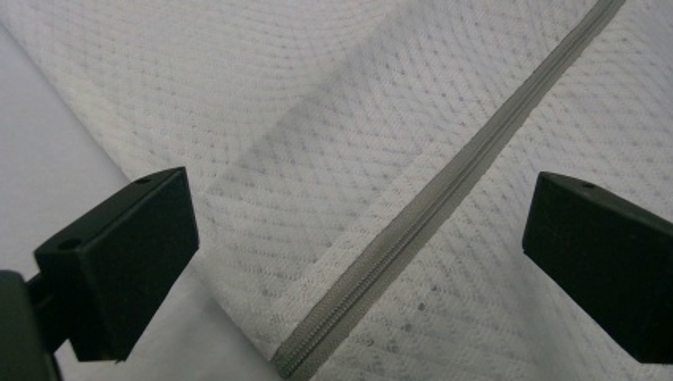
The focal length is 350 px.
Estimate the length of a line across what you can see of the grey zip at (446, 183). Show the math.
Real size: about 1.3 cm
Endpoints: (436, 174), (463, 197)
Size in the image = sqrt((463 - 436)^2 + (197 - 174)^2) = 35 px
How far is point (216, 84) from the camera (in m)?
0.153
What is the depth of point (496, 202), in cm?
13.0
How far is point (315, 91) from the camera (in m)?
0.150
